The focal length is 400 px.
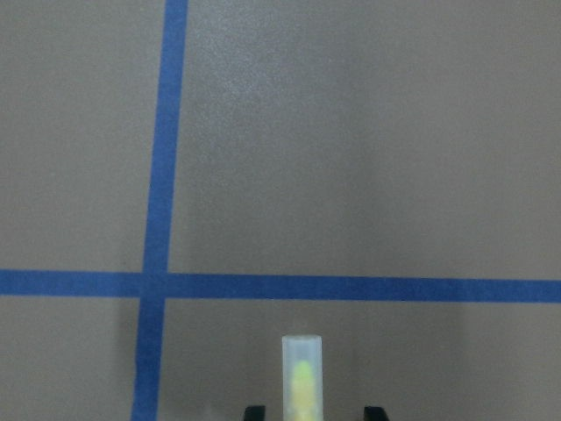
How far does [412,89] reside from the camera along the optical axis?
19.2cm

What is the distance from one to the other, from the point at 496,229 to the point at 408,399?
85mm

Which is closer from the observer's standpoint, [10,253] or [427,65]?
[10,253]

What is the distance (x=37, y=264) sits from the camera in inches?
6.42

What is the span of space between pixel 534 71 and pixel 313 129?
117mm

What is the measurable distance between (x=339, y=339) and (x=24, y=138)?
0.518ft

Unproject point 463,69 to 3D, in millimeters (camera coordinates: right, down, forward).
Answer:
(89, -68, 196)

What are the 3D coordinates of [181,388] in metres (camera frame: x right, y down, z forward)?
(-0.039, 0.071, 0.161)

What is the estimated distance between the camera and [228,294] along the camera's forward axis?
6.64 inches

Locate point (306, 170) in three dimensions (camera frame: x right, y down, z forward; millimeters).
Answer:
(11, -17, 180)

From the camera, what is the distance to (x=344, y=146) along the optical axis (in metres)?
0.184

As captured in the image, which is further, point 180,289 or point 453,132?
point 453,132

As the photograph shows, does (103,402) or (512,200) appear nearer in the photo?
(103,402)

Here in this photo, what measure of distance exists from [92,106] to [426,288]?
0.544 feet

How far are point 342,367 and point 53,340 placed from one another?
117 millimetres

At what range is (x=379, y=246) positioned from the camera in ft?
0.584

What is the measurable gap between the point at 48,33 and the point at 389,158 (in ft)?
0.534

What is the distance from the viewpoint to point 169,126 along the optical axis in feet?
0.583

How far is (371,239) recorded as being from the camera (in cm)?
17.8

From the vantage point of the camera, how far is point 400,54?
0.194m

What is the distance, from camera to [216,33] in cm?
18.7
